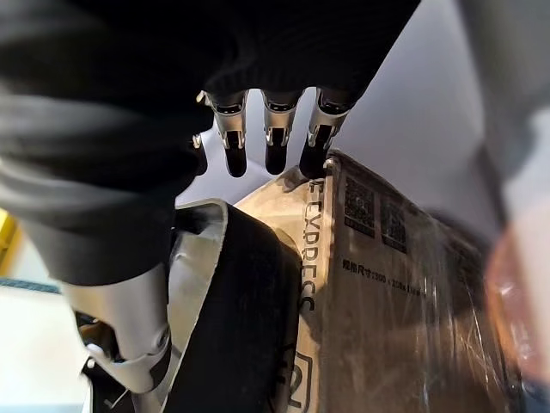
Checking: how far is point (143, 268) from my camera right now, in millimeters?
About 65 mm.
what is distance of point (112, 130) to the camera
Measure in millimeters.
About 46 mm.
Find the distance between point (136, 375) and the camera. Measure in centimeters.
About 8.4 cm.
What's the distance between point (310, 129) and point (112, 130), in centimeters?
About 11.9 cm.
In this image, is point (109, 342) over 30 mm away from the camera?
Yes.
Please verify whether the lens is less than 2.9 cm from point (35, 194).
No.
